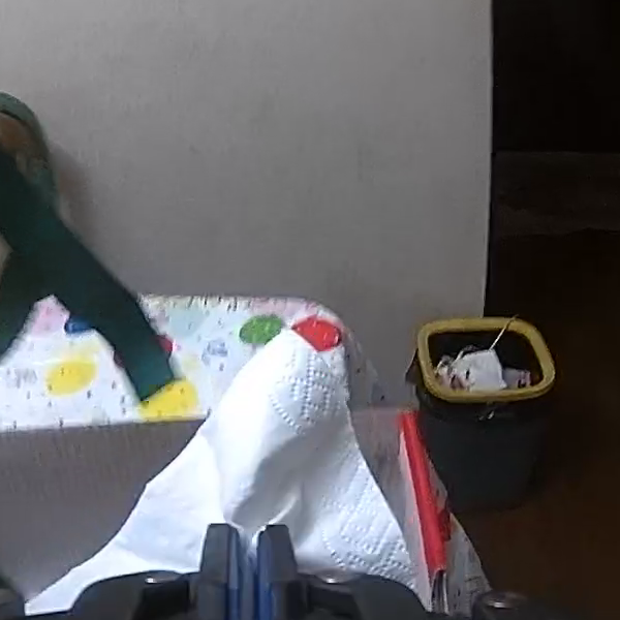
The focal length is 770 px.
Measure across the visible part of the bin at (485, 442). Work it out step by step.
Actual span ~ 34.7 cm
Edges: (477, 319), (495, 509)
Span in the image = sqrt((495 - 477)**2 + (509 - 319)**2) = 191 px
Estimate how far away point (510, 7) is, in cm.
241.1
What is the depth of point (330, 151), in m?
1.24
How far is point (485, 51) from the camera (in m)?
1.13
